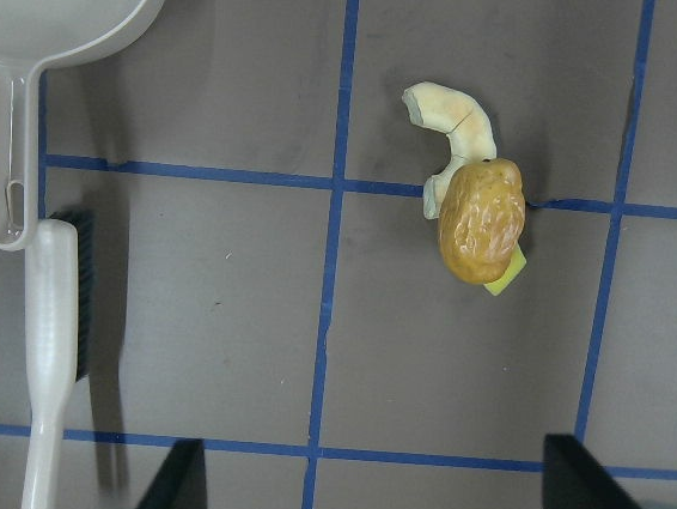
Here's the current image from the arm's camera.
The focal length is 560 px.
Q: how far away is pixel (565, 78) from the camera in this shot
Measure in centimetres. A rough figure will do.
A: 45
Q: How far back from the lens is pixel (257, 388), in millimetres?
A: 481
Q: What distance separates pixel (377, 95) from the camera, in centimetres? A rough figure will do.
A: 45
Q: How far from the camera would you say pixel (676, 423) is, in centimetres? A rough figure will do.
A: 50
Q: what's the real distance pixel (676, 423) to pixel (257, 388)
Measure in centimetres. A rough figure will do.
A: 38
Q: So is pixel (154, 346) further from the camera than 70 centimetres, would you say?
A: No.
